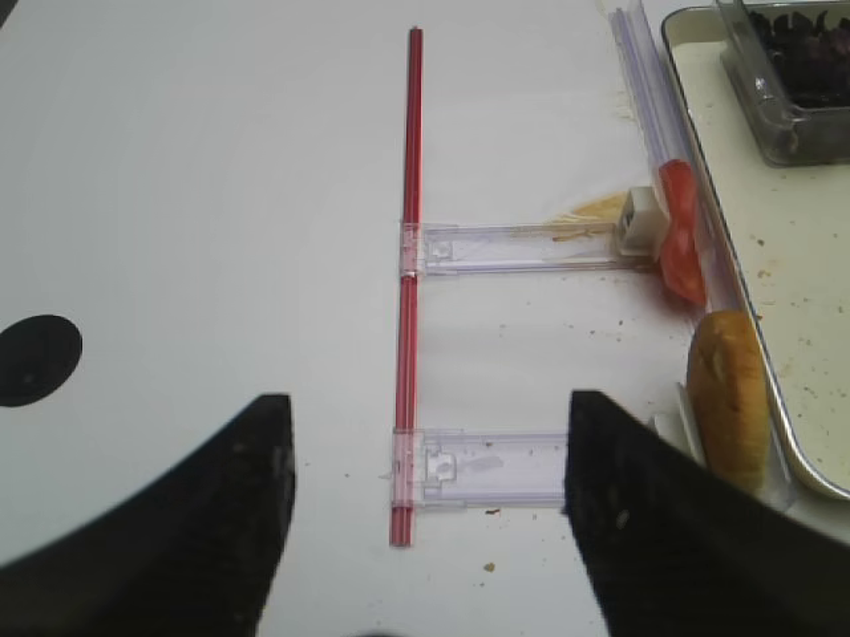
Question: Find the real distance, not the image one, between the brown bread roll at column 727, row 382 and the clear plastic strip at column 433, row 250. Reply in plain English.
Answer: Around 7.9 inches.

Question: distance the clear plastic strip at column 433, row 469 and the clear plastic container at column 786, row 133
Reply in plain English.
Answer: The distance is about 11.9 inches.

